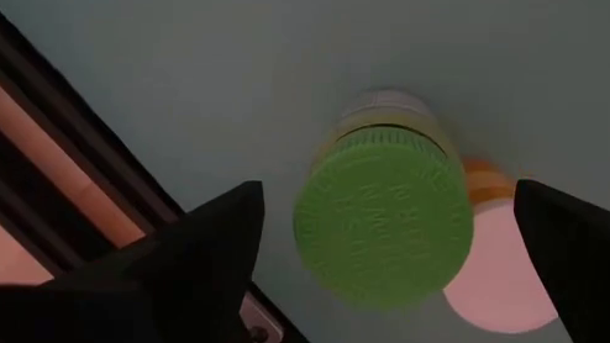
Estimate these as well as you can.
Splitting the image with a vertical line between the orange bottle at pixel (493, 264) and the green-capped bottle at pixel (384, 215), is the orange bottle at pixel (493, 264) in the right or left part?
right

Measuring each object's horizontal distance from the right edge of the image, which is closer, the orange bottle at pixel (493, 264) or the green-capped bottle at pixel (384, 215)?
the orange bottle

